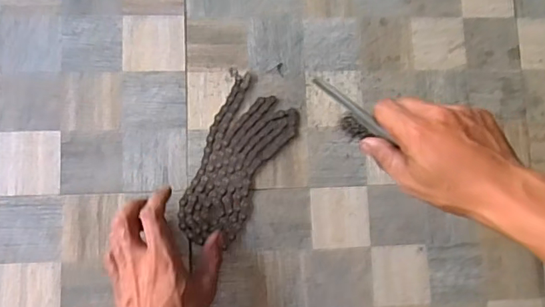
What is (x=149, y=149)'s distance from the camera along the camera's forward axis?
1.867 feet

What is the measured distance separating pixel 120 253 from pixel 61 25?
10.39 inches

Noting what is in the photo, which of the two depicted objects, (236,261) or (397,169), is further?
(236,261)

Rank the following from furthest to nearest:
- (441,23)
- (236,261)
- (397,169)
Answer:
(441,23), (236,261), (397,169)

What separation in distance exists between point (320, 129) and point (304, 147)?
27 mm

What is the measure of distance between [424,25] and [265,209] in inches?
11.38

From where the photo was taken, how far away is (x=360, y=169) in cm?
59.1

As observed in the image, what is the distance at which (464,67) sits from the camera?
62.1cm

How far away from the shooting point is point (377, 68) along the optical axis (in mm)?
610

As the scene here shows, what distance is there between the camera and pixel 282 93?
1.940 feet

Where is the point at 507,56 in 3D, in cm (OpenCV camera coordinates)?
(28.5, -11.8, 63.0)

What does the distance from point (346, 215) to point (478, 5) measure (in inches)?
12.00

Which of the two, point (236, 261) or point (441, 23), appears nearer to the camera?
point (236, 261)

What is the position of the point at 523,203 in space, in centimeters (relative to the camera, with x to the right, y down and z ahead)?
(18.4, 3.7, 38.1)

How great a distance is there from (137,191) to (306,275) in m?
0.206

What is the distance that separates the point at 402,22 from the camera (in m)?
0.618

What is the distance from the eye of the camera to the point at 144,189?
1.845 ft

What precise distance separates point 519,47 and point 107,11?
0.488 m

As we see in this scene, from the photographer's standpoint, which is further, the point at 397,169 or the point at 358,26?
the point at 358,26

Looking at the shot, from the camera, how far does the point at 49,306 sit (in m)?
0.536

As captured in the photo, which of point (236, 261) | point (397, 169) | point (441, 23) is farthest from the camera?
point (441, 23)

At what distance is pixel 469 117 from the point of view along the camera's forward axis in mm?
432

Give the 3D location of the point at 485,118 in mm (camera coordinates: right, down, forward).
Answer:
(179, -29, 437)
